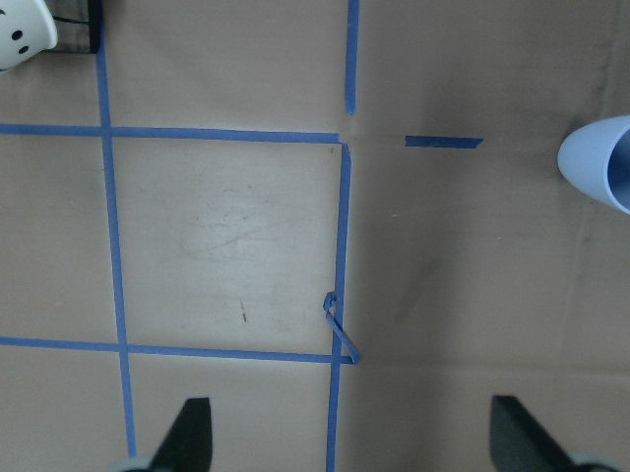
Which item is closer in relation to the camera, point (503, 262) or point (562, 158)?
point (562, 158)

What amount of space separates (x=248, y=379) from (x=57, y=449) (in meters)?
0.263

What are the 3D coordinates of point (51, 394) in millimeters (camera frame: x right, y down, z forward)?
(-315, 188, 535)

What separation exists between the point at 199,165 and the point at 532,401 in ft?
1.449

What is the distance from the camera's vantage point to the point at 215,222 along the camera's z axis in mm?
472

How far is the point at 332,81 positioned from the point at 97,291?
1.101ft

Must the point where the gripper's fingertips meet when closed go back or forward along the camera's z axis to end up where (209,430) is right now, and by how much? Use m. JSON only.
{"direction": "back", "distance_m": 0.019}

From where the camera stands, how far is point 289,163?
45.3cm

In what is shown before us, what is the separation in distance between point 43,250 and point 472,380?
0.488 meters

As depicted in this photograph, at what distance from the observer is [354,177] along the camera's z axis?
0.453 metres

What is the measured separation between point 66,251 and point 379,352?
356 millimetres

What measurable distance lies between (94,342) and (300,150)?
320mm

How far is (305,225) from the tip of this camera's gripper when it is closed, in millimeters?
316

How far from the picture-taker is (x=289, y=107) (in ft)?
1.442

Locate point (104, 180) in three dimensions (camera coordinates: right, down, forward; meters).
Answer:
(-0.220, -0.056, 0.467)

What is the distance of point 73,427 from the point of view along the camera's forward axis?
544 millimetres

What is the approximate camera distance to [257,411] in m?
0.526

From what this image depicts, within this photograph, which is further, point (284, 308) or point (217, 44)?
point (284, 308)

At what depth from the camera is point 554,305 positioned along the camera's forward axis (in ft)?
1.562

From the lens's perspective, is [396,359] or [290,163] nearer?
[290,163]

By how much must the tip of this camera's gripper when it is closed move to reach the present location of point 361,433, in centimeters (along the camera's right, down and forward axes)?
(3.7, 17.1, 36.6)

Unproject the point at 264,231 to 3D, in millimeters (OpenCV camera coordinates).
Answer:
(-57, -4, 472)

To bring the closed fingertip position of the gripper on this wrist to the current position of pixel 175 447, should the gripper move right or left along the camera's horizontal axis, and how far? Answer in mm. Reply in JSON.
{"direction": "left", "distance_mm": 48}

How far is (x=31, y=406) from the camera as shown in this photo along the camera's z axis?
1.771 feet

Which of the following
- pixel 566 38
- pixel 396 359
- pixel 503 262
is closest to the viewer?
pixel 566 38

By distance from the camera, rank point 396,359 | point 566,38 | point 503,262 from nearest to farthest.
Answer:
point 566,38 → point 503,262 → point 396,359

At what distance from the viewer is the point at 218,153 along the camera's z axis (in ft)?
1.490
